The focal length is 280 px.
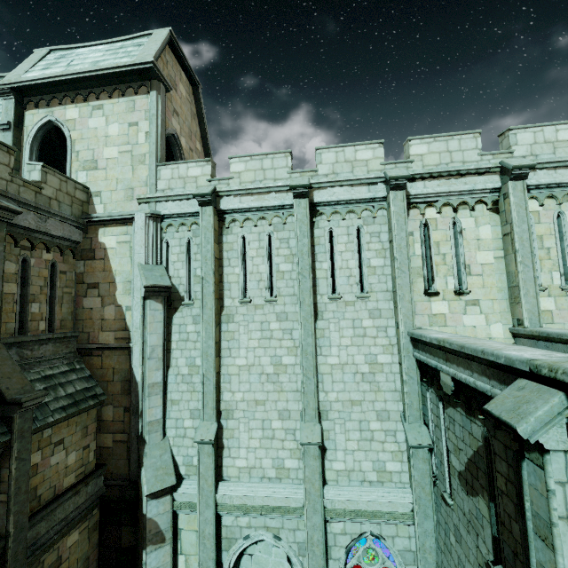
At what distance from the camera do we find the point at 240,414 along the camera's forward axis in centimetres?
970

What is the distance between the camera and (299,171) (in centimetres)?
1023

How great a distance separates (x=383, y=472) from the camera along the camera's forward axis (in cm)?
888

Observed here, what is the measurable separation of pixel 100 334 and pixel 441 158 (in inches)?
542

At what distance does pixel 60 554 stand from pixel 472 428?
458 inches

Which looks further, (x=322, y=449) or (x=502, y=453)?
(x=322, y=449)

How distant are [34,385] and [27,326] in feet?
6.14

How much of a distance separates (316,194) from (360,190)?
1.54m

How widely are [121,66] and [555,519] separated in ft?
53.3

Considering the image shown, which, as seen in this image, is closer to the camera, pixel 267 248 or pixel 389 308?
pixel 389 308

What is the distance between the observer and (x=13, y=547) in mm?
6875

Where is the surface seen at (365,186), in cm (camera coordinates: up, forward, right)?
(339, 991, 283)

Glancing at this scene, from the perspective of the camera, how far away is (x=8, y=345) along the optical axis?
27.0ft

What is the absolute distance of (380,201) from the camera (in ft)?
32.6

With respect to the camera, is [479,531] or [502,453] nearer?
[502,453]

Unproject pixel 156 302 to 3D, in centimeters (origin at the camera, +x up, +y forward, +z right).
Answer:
(-64, 1002, -449)

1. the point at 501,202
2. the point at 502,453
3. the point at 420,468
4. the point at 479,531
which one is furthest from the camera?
the point at 501,202

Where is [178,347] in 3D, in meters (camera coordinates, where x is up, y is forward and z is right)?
(-2.31, 10.36, -3.84)

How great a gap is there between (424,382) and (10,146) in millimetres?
14256

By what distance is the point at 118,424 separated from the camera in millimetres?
10281

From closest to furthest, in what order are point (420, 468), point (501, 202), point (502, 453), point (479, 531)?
point (502, 453)
point (479, 531)
point (420, 468)
point (501, 202)

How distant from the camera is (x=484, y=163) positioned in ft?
30.7

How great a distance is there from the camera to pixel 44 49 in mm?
13023
